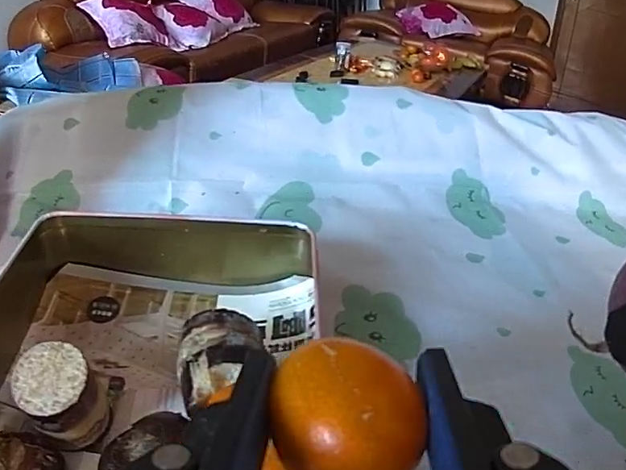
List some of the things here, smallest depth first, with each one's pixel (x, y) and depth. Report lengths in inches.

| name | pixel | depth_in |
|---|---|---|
| cut eggplant piece | [51, 382] | 6.2 |
| cut eggplant piece | [214, 345] | 7.2 |
| pink floral pillow | [433, 19] | 125.5 |

